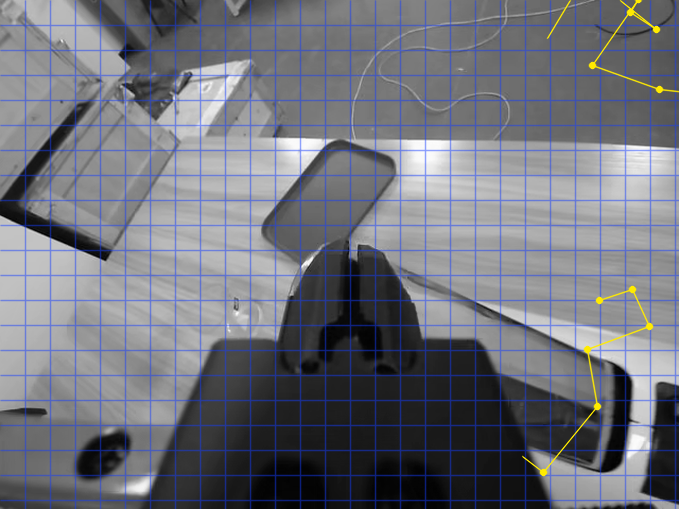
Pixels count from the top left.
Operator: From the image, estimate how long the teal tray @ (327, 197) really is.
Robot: 9.2 inches
